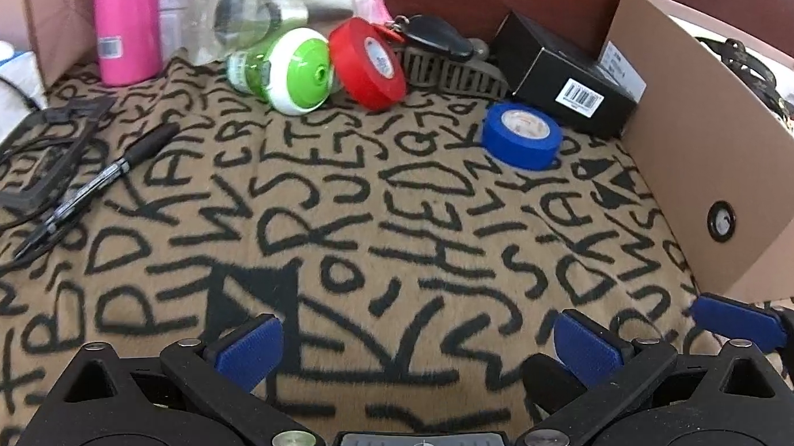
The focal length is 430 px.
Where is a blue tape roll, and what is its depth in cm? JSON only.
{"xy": [519, 135], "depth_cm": 28.5}
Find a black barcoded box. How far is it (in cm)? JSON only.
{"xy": [548, 73], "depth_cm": 29.4}
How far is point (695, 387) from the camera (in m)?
0.08
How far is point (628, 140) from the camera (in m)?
0.33
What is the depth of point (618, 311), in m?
0.21
